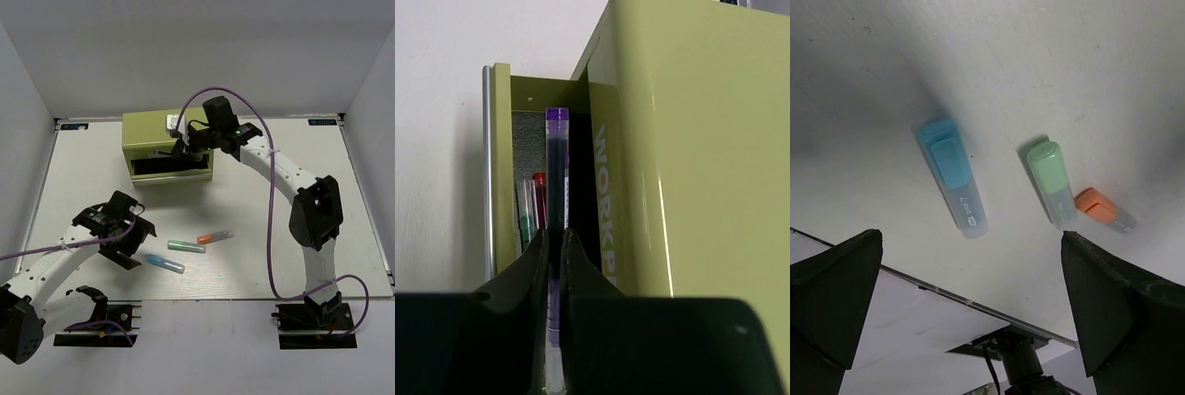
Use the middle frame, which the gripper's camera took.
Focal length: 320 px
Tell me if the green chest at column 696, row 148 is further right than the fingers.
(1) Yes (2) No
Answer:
1
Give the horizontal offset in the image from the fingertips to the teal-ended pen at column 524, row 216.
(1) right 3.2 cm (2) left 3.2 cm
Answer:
2
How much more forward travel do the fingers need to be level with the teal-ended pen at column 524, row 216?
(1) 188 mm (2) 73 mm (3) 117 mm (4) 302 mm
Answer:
2
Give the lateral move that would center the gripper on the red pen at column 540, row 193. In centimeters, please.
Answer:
Left 2.0 cm
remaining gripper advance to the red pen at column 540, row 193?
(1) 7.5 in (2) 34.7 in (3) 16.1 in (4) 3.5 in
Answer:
4
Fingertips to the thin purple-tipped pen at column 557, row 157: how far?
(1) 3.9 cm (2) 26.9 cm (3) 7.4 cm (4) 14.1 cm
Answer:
1
